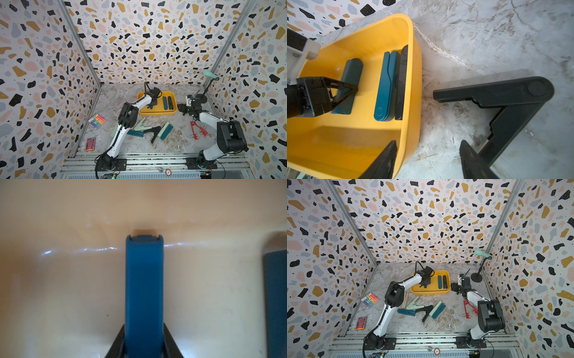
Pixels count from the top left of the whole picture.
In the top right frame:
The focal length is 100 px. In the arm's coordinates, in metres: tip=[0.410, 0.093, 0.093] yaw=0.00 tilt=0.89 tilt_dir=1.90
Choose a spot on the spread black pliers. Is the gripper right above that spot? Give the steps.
Spread black pliers: at (504, 95)
Where the gripper would land: (446, 139)
Error right in the picture ≈ 0.082 m
Error up in the picture ≈ 0.051 m
Picture right, in the arm's axes = (cos(yaw), sin(yaw)) = (cos(0.00), sin(0.00)) = (1.000, 0.000)
Picture up, in the arm's axes = (-sin(yaw), cos(yaw)) = (0.000, 1.000)
Move = error right × picture right + error up × picture up = 0.082 × (1.000, 0.000) + 0.051 × (0.000, 1.000) = (0.082, 0.051) m
Target = tip + move = (0.410, 0.093) + (0.082, 0.051) = (0.492, 0.144) m
Distance to move = √(0.082² + 0.051²) = 0.097 m
Lined up (within 0.02 m)? 0.097 ≥ 0.02, so no
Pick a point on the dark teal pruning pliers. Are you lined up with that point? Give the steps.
Dark teal pruning pliers: at (352, 69)
Where the gripper would land: (446, 139)
Error right in the picture ≈ -0.227 m
Error up in the picture ≈ 0.146 m
Picture right, in the arm's axes = (cos(yaw), sin(yaw)) = (cos(0.00), sin(0.00)) = (1.000, 0.000)
Picture up, in the arm's axes = (-sin(yaw), cos(yaw)) = (0.000, 1.000)
Move = error right × picture right + error up × picture up = -0.227 × (1.000, 0.000) + 0.146 × (0.000, 1.000) = (-0.227, 0.146) m
Target = tip + move = (0.410, 0.093) + (-0.227, 0.146) = (0.183, 0.239) m
Distance to move = √((-0.227)² + 0.146²) = 0.270 m
Lined up (within 0.02 m)? 0.270 ≥ 0.02, so no
